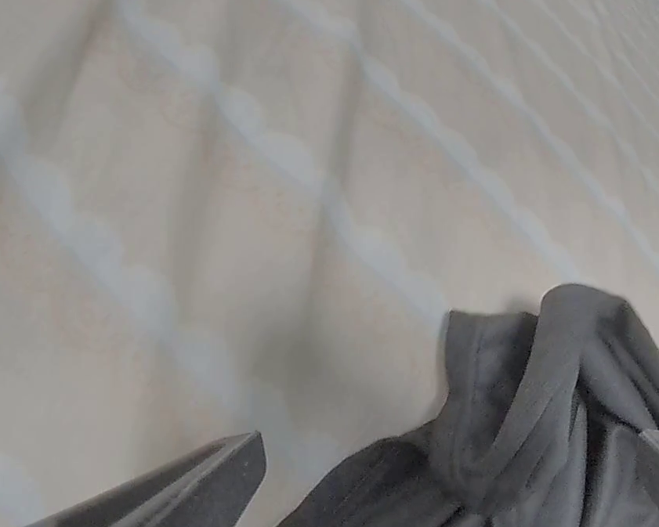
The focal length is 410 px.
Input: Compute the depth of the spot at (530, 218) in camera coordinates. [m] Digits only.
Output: 0.197
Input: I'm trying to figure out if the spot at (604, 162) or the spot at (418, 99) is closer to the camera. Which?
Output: spot at (418, 99)
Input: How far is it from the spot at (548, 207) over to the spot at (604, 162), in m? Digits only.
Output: 0.090
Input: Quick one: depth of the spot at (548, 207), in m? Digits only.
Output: 0.204
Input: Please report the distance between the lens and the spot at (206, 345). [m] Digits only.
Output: 0.135
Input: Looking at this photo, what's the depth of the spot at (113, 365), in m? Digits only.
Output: 0.127
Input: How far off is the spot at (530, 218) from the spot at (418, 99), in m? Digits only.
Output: 0.087
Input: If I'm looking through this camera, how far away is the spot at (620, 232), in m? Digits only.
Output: 0.221
